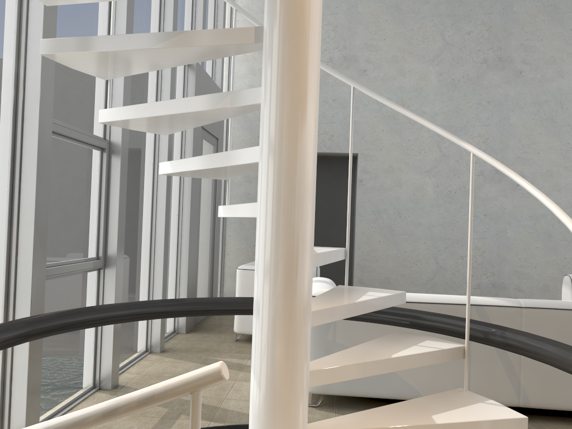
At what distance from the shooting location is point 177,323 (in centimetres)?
485

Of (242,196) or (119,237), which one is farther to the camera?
(242,196)

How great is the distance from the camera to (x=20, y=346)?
90.9 inches

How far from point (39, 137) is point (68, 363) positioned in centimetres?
136

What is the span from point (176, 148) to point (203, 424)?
9.02 ft

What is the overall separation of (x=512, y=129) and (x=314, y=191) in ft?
18.9

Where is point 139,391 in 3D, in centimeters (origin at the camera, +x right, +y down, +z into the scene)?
(-22, 26, 73)

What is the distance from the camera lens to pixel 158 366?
3.76m

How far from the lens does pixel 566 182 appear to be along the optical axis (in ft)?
21.2

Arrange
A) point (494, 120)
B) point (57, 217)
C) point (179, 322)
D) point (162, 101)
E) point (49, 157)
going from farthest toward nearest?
point (494, 120), point (179, 322), point (57, 217), point (49, 157), point (162, 101)

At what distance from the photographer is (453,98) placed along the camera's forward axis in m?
6.62

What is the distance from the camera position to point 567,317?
114 inches

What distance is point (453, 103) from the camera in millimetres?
6622

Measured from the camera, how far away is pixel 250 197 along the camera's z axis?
6845 millimetres

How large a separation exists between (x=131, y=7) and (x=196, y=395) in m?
3.21

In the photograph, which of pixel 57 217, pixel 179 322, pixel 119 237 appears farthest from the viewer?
pixel 179 322

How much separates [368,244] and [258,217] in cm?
518

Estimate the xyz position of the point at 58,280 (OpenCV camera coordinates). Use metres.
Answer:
(-1.26, 0.37, 2.75)

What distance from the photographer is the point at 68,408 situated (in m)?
2.86

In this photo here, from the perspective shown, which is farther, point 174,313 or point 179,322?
point 179,322

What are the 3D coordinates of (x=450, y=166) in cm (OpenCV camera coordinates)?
(220, -64, 661)

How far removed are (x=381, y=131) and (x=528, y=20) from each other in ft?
7.91
